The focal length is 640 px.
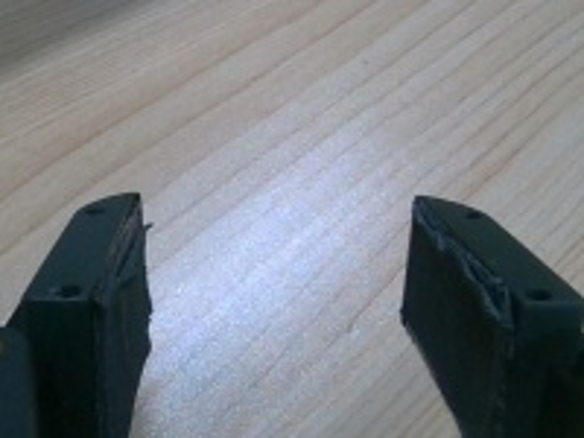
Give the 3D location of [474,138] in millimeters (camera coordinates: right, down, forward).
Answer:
(49, -22, 179)

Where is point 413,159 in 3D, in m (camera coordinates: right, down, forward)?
(0.031, -0.015, 0.171)

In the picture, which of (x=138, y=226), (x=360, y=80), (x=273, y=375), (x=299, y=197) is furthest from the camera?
(x=360, y=80)

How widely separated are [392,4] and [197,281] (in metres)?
0.116

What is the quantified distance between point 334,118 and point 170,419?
0.091 meters

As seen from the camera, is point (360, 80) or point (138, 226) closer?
point (138, 226)

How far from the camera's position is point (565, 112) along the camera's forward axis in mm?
192

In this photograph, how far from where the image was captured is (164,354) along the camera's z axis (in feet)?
0.420

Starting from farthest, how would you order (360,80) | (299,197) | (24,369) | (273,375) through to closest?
(360,80) → (299,197) → (273,375) → (24,369)

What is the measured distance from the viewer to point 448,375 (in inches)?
3.71

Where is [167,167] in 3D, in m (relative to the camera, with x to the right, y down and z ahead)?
(-0.031, -0.012, 0.154)

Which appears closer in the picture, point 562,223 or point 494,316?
point 494,316

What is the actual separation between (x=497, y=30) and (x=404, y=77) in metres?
0.042

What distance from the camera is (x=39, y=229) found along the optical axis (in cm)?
13.8

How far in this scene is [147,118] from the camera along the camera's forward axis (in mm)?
161

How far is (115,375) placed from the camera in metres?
0.081

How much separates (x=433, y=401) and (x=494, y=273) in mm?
60

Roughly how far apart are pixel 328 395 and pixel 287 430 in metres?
0.012

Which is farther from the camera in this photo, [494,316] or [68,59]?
[68,59]

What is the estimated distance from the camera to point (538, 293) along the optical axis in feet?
0.262

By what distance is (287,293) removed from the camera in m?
0.141

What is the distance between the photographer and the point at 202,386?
0.126m

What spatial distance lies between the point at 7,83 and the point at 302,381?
10.5cm
